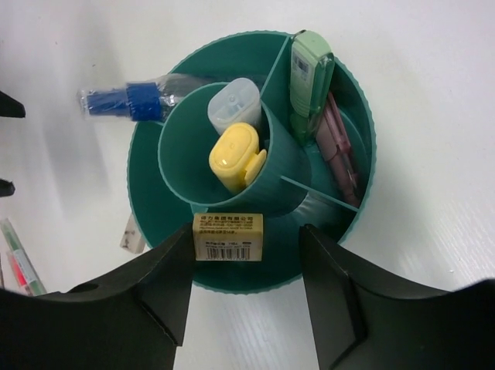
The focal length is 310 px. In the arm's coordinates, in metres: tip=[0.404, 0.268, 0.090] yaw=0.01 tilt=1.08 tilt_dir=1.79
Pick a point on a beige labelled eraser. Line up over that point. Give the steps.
Beige labelled eraser: at (228, 237)
Where the gripper would land: (247, 233)
Offset right in the picture ≈ -0.004 m
Offset up in the picture ≈ -0.003 m
Picture right, in the arm's axes = (cos(yaw), sin(yaw)) = (cos(0.01), sin(0.01)) = (1.000, 0.010)
Picture up, in the arm's axes = (-sin(yaw), cos(yaw)) = (-0.010, 1.000)
Move = offset right × picture right + offset up × picture up = -0.004 × (1.000, 0.010) + (-0.003) × (-0.010, 1.000) = (-0.004, -0.003) m
New position = tip + move = (0.404, 0.268) + (-0.004, -0.003) = (0.400, 0.265) m
Length of the move = √((-0.004)² + (-0.003)²) = 0.005 m
Lined up before moving (within 0.02 m)? 0.005 < 0.02, so yes
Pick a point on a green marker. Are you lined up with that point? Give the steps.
Green marker: at (310, 76)
Where the gripper would land: (247, 233)
Offset right in the picture ≈ 0.033 m
Offset up in the picture ≈ 0.080 m
Picture right, in the arm's axes = (cos(yaw), sin(yaw)) = (cos(0.01), sin(0.01)) = (1.000, 0.010)
Picture up, in the arm's axes = (-sin(yaw), cos(yaw)) = (-0.010, 1.000)
Move = offset right × picture right + offset up × picture up = 0.033 × (1.000, 0.010) + 0.080 × (-0.010, 1.000) = (0.032, 0.080) m
New position = tip + move = (0.404, 0.268) + (0.032, 0.080) = (0.436, 0.348) m
Length of the move = √(0.032² + 0.080²) = 0.086 m
Lined up (within 0.02 m)? 0.086 ≥ 0.02, so no
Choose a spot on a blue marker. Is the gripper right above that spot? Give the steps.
Blue marker: at (128, 100)
Where the gripper would land: (247, 233)
Offset right in the picture ≈ -0.066 m
Offset up in the picture ≈ 0.075 m
Picture right, in the arm's axes = (cos(yaw), sin(yaw)) = (cos(0.01), sin(0.01)) = (1.000, 0.010)
Picture up, in the arm's axes = (-sin(yaw), cos(yaw)) = (-0.010, 1.000)
Move = offset right × picture right + offset up × picture up = -0.066 × (1.000, 0.010) + 0.075 × (-0.010, 1.000) = (-0.067, 0.074) m
New position = tip + move = (0.404, 0.268) + (-0.067, 0.074) = (0.337, 0.342) m
Length of the move = √((-0.067)² + 0.074²) = 0.100 m
Lined up (within 0.02 m)? 0.100 ≥ 0.02, so no
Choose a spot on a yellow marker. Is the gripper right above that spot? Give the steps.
Yellow marker: at (236, 156)
Where the gripper would land: (247, 233)
Offset right in the picture ≈ 0.008 m (measured in the arm's xy plane; from this camera angle, the point appears left of the landing spot)
Offset up in the picture ≈ 0.028 m
Picture right, in the arm's axes = (cos(yaw), sin(yaw)) = (cos(0.01), sin(0.01)) = (1.000, 0.010)
Picture up, in the arm's axes = (-sin(yaw), cos(yaw)) = (-0.010, 1.000)
Move = offset right × picture right + offset up × picture up = 0.008 × (1.000, 0.010) + 0.028 × (-0.010, 1.000) = (0.008, 0.028) m
New position = tip + move = (0.404, 0.268) + (0.008, 0.028) = (0.412, 0.296) m
Length of the move = √(0.008² + 0.028²) = 0.029 m
Lined up (within 0.02 m)? 0.029 ≥ 0.02, so no
